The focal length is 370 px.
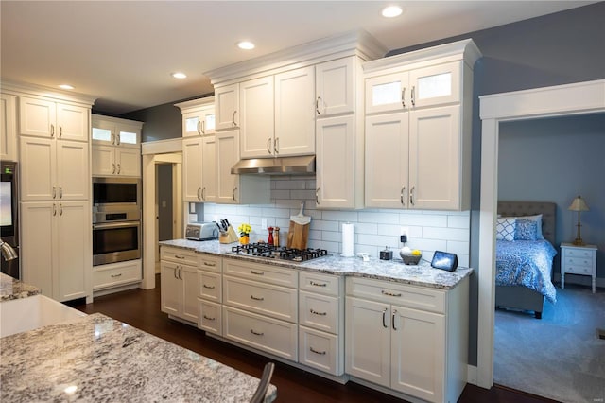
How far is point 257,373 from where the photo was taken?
3.09 m

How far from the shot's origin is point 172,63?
3609 millimetres

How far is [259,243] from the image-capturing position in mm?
3938

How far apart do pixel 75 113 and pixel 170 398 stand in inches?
189

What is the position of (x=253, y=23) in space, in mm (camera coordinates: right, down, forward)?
(-357, -1306, 2723)

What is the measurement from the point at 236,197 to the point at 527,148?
5200mm

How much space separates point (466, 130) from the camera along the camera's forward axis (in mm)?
2734

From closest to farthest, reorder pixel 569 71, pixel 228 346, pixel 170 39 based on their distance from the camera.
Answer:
pixel 569 71 < pixel 170 39 < pixel 228 346

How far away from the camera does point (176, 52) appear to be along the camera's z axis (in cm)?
331

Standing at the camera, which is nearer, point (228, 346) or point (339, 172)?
point (339, 172)

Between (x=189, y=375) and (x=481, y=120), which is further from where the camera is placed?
(x=481, y=120)

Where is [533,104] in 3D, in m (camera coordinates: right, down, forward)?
(1.63, -0.68, 2.62)

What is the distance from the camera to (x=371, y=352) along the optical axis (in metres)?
2.73

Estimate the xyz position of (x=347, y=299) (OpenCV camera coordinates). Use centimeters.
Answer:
(34, 74, 283)

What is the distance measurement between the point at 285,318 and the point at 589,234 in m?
5.40

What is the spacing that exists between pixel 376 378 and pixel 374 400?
0.15 metres

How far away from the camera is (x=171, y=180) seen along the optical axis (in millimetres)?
6824

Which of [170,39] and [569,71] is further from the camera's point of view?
[170,39]

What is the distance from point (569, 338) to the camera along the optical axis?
377 cm

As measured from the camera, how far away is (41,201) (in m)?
4.43

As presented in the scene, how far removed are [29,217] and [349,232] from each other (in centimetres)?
375

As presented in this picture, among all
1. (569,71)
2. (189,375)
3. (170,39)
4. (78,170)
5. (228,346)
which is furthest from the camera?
(78,170)

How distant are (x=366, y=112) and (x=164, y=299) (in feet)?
9.98
